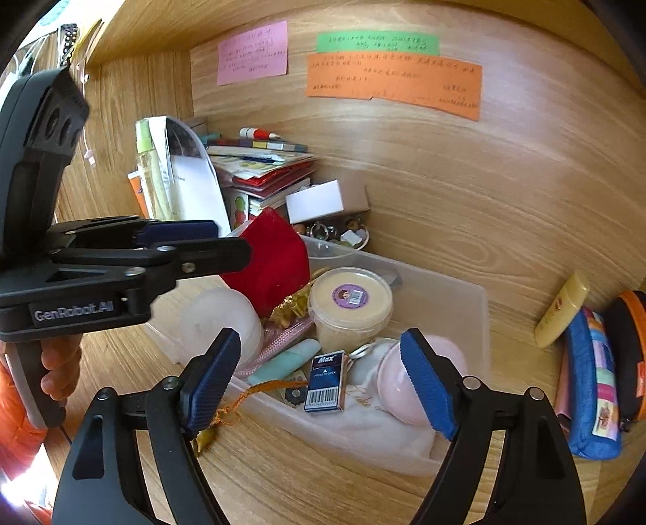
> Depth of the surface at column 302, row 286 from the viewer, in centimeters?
Approximately 20.3 cm.
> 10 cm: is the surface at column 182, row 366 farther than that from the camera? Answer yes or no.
Yes.
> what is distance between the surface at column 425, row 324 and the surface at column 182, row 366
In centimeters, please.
Around 25.3 cm.
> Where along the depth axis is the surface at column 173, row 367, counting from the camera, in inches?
Depth: 8.1 in.
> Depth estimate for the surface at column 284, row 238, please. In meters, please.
That's 0.194 m.
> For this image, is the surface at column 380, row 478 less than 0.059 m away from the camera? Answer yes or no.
No.
